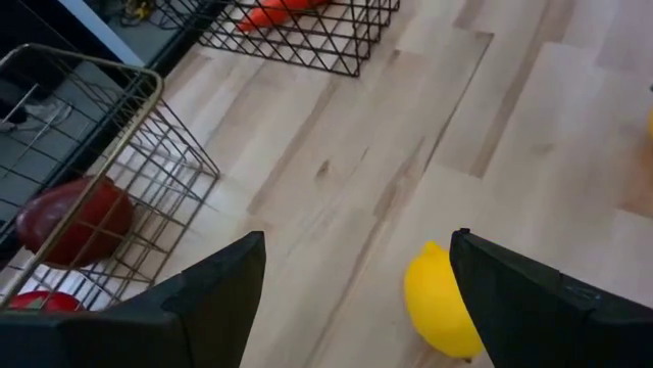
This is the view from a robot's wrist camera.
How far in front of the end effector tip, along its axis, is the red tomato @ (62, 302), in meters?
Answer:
Approximately 0.121 m
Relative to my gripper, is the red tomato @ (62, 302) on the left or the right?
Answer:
Left
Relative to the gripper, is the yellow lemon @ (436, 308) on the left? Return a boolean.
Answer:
False
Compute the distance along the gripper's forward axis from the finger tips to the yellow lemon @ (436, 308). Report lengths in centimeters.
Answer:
Approximately 5.9 cm
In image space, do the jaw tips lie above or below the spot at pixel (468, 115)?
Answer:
Below
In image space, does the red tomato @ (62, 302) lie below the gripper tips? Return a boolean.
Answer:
True
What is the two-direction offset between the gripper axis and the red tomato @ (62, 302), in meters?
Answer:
Left: 0.227 m, then down: 0.123 m
